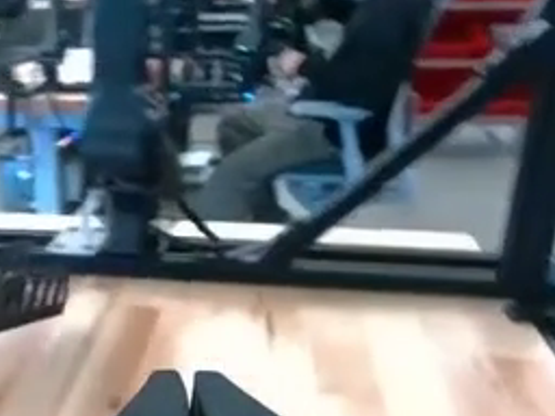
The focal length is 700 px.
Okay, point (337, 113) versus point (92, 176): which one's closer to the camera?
point (92, 176)

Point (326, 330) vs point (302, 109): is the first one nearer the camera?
yes

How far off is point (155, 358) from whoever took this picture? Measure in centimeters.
55.2 centimetres

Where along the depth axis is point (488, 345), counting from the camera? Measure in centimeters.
61.6 centimetres

